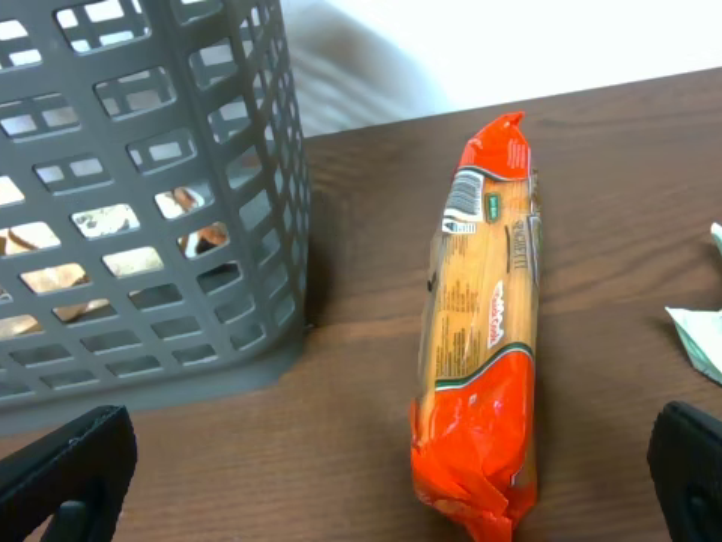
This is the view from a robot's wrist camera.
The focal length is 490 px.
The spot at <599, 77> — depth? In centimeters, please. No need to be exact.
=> 55 centimeters.
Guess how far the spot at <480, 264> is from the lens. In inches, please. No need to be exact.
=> 11 inches.
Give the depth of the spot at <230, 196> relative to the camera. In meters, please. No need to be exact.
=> 0.22 meters.
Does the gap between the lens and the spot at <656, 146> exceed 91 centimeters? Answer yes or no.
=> No.
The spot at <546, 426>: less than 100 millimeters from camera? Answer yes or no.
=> No.
